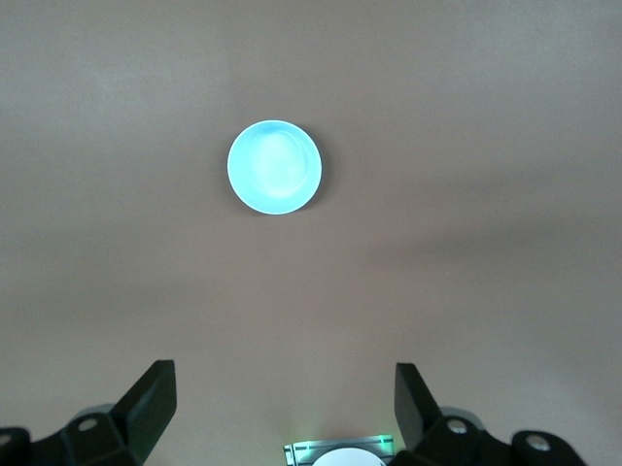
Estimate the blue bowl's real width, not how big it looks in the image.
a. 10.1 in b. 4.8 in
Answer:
b.
